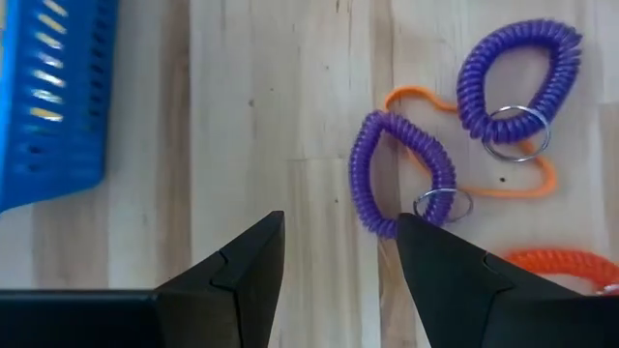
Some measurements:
In the gripper's frame, where vertically is the blue basket located at (x=59, y=32) compared with the gripper's line of pointing? A rough figure will do. Answer in a sentence. Answer: Seen from the wrist camera, the blue basket located at (x=59, y=32) sits off the gripper axis vertically, at 7 cm up.
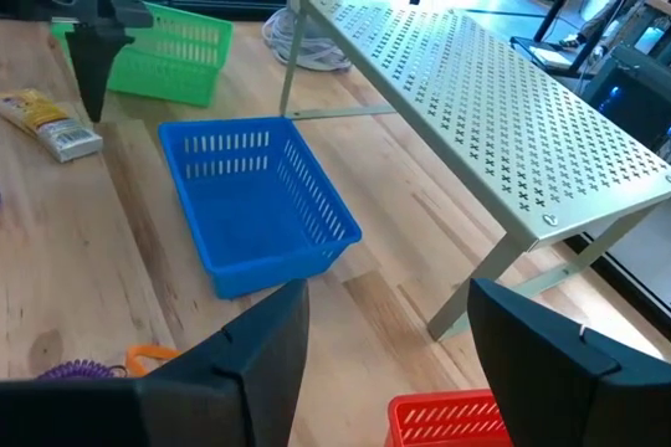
In the gripper's frame, where vertically is the purple coil located at (x=81, y=368) compared with the gripper's line of pointing? A rough figure will do. Answer in a sentence. Answer: Seen from the wrist camera, the purple coil located at (x=81, y=368) sits off the gripper axis vertically, at 10 cm down.
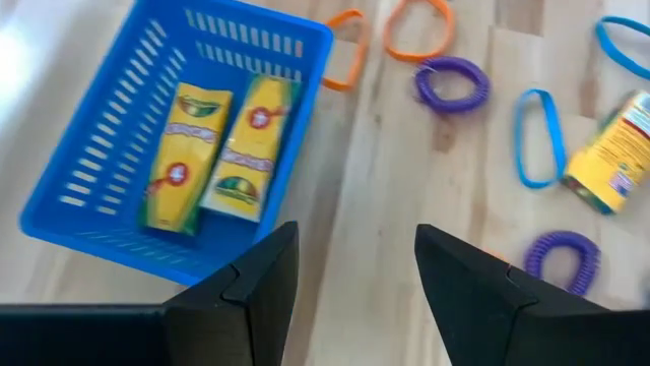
In the gripper's frame, where vertically is the purple coil located at (x=441, y=64) compared with the gripper's line of pointing? A rough figure will do. Answer in a sentence. Answer: Seen from the wrist camera, the purple coil located at (x=441, y=64) sits off the gripper axis vertically, at 6 cm up.
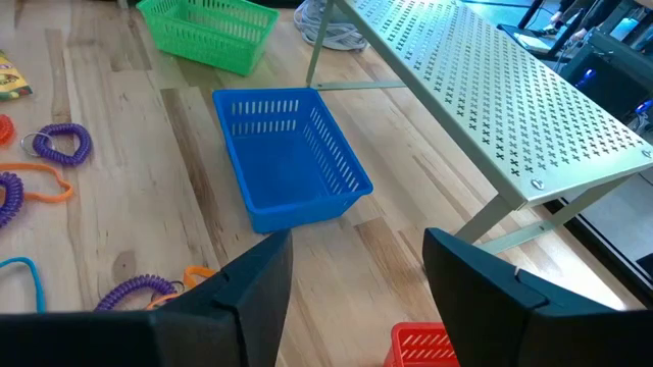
In the gripper's frame, where vertically is the red basket located at (x=422, y=348) compared with the gripper's line of pointing? A rough figure will do. Answer in a sentence. Answer: Seen from the wrist camera, the red basket located at (x=422, y=348) sits off the gripper axis vertically, at 15 cm down.
